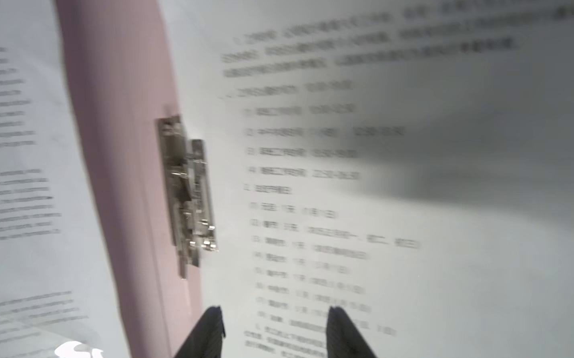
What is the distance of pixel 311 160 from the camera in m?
0.135

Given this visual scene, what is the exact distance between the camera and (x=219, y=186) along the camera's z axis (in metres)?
0.157

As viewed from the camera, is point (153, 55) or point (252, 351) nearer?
point (153, 55)

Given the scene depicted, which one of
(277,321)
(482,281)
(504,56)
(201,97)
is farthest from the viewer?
(277,321)

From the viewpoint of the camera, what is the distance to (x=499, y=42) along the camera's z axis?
3.86 inches

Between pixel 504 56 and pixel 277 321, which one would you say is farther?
pixel 277 321

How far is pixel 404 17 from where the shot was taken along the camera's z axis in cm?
10.6

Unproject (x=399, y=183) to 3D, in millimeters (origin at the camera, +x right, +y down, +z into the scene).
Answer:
(50, 2, 124)

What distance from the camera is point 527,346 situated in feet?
0.398

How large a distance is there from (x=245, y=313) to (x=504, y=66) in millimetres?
180

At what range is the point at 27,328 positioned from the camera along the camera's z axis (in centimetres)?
18.9

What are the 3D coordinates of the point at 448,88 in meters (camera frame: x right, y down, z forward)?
(0.063, -0.033, 0.108)

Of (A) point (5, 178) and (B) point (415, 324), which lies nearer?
(B) point (415, 324)

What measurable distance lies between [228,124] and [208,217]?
0.191ft

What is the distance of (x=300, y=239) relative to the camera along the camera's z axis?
0.149 meters

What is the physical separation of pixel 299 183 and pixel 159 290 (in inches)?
5.76

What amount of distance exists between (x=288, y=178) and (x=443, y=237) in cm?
7.4

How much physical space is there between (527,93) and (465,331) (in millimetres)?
99

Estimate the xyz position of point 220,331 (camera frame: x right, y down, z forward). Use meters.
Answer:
(-0.022, 0.047, 0.090)

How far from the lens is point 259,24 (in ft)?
0.402

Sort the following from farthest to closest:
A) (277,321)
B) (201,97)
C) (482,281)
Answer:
(277,321)
(201,97)
(482,281)

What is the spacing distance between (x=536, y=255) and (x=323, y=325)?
10.4 cm

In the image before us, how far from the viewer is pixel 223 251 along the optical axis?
0.170 m
